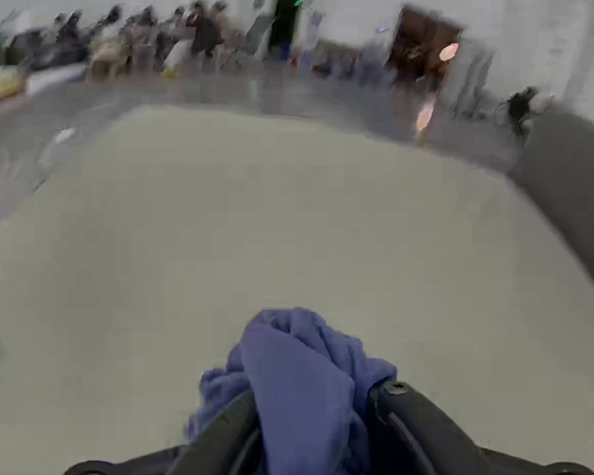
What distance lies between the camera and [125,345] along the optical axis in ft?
1.328

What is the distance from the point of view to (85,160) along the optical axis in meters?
0.843

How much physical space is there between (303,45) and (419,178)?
605.6 cm

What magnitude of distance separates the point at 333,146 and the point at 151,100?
3.090 metres

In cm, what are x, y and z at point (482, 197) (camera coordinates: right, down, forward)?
(76.7, -17.5, 103.8)

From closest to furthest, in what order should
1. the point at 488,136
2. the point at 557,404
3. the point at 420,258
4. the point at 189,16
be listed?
the point at 557,404 < the point at 420,258 < the point at 189,16 < the point at 488,136

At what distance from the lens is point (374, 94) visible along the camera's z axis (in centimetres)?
538.6

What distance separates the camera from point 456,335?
1.649ft

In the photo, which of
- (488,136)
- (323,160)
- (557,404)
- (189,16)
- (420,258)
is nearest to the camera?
(557,404)

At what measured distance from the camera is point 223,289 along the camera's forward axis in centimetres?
52.7

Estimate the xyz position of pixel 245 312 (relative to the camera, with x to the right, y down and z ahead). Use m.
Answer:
(-0.092, 0.131, 0.496)

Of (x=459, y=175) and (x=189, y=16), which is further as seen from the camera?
(x=189, y=16)

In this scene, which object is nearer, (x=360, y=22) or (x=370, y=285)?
(x=370, y=285)

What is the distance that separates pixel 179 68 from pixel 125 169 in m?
3.995

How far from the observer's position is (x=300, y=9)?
5.154 m

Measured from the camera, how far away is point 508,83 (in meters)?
5.581

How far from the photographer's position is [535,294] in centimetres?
61.7

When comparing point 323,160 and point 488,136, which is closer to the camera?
point 323,160

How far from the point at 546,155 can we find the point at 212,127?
1566 millimetres

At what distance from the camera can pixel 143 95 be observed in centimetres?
330.0

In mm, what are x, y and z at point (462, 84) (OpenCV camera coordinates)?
(3584, -3470, 5156)

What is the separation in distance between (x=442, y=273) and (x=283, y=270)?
0.385 meters

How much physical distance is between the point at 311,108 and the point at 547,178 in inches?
122.02
